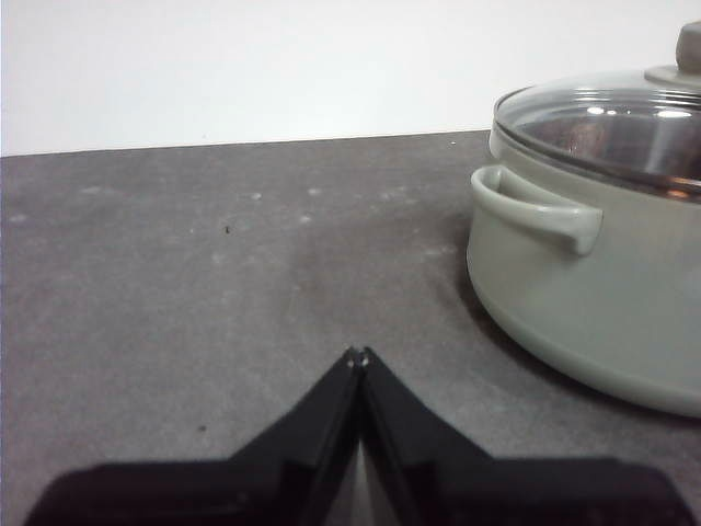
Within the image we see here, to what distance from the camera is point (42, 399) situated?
0.975 ft

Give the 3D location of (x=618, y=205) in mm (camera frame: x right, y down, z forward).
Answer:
(120, -27, 232)

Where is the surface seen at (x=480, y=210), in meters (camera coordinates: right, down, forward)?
(0.079, -0.034, 0.322)

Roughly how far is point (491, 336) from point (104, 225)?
38.8cm

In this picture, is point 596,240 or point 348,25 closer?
point 596,240

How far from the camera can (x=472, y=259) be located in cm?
35.2

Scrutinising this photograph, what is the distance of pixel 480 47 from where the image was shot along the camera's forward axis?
73.0cm

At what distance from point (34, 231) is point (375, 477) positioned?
50.0 cm

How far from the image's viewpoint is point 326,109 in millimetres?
737

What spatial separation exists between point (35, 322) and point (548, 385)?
35.5cm

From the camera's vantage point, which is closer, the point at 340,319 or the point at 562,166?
the point at 562,166

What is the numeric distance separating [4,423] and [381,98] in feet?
2.030

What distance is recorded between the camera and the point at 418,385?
308 millimetres

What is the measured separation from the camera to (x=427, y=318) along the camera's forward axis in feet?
1.206

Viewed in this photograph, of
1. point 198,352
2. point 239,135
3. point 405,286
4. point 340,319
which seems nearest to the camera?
point 198,352

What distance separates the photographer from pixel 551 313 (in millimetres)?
279

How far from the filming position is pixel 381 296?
0.392m
